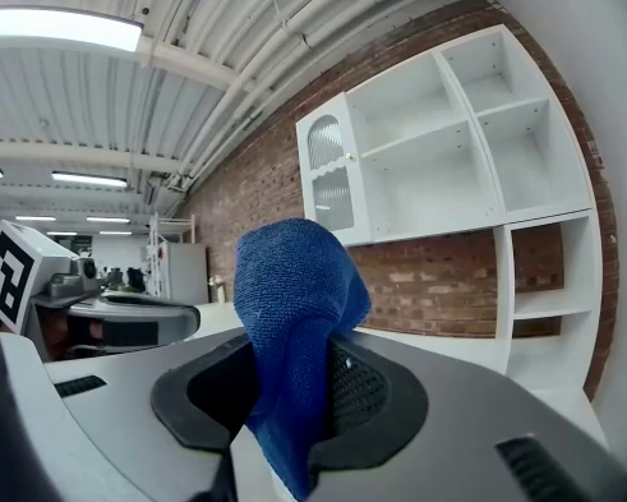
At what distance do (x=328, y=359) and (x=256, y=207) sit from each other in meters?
1.698

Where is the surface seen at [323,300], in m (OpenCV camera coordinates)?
(0.005, 0.025, 0.096)

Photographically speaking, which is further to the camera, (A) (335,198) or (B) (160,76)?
(B) (160,76)

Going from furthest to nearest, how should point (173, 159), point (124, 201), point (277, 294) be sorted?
1. point (124, 201)
2. point (173, 159)
3. point (277, 294)

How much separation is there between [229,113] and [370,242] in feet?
5.627

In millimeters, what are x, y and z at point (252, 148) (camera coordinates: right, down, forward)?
(-592, -1007, 1681)

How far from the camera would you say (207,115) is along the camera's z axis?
1.698 meters

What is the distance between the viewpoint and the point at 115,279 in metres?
3.899

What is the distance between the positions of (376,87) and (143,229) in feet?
18.928

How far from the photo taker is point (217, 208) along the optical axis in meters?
2.219

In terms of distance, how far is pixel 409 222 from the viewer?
0.792 metres

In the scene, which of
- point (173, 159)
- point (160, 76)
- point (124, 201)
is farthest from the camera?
point (124, 201)

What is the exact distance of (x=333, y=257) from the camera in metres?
0.107

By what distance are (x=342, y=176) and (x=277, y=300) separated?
27.68 inches

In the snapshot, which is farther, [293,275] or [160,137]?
[160,137]

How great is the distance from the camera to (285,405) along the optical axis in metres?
0.085

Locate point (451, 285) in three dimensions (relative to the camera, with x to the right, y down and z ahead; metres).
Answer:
(0.593, 0.156, 0.752)

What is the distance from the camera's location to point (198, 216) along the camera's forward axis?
2717 mm

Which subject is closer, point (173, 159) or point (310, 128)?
point (310, 128)

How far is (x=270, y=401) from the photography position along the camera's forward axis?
0.087 metres

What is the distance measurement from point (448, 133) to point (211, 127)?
183.8 centimetres

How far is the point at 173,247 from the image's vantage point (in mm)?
2034

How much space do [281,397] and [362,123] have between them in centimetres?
93.5
